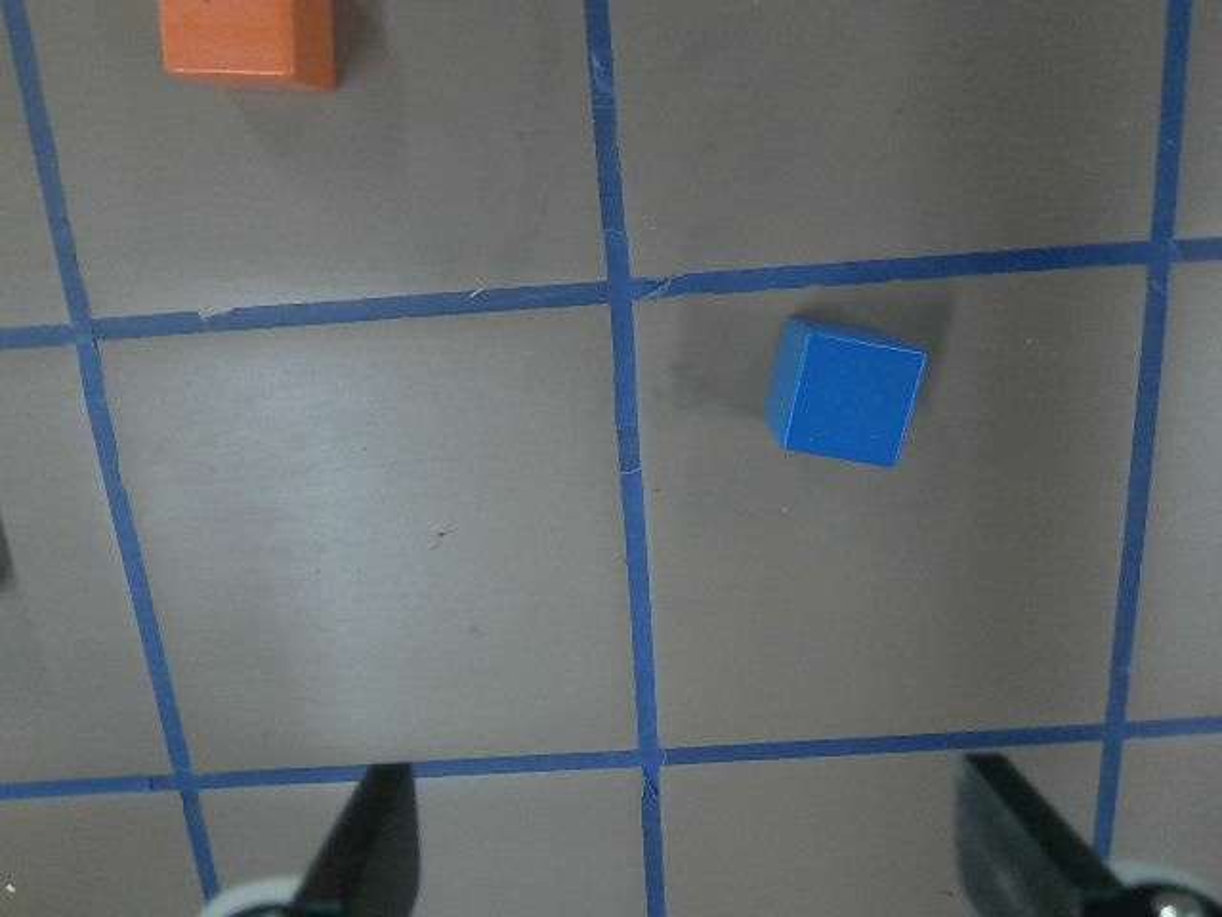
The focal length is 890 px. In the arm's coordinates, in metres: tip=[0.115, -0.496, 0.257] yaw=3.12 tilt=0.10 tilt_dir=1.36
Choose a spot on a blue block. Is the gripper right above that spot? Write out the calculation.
Blue block: pixel (846, 383)
Spot straight below the gripper: (651, 466)
Error right in the picture ≈ 0.077 m
Error up in the picture ≈ 0.044 m
Picture right, in the arm's axes = (cos(yaw), sin(yaw)) = (cos(3.12), sin(3.12)) = (-1.000, 0.022)
Picture up, in the arm's axes = (-sin(yaw), cos(yaw)) = (-0.022, -1.000)
Move = error right × picture right + error up × picture up = 0.077 × (-1.000, 0.022) + 0.044 × (-0.022, -1.000) = (-0.078, -0.042) m
Target = tip + move = (0.115, -0.496) + (-0.078, -0.042) = (0.037, -0.538) m
Length of the move = √((-0.078)² + (-0.042)²) = 0.089 m
Lined up (within 0.02 m)? 0.089 ≥ 0.02, so no
